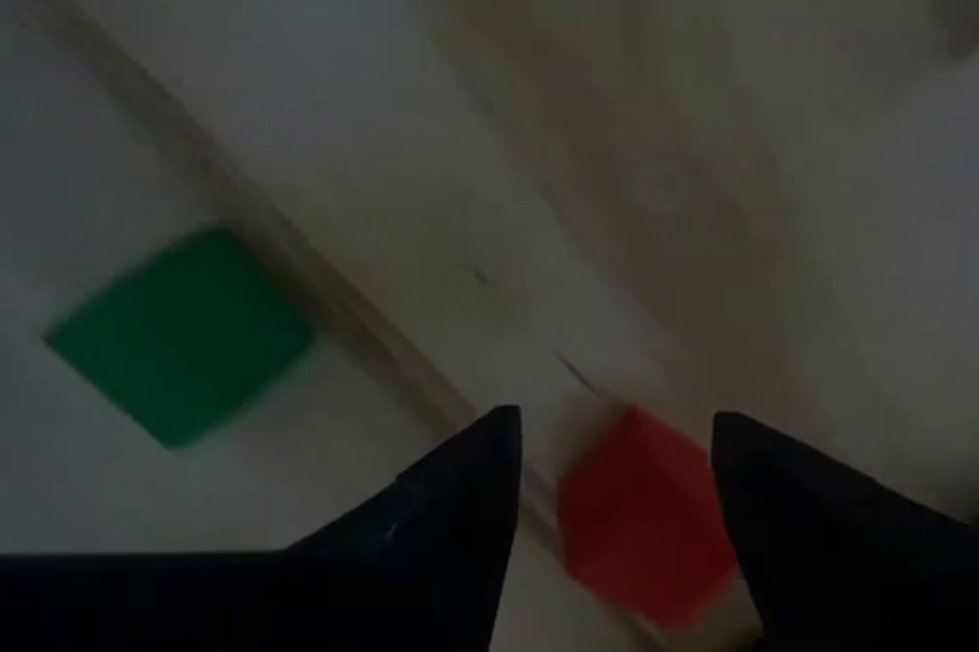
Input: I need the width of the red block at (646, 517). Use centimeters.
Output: About 4.4 cm
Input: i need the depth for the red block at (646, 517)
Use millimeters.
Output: About 125 mm
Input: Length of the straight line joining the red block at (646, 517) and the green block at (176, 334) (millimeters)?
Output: About 98 mm
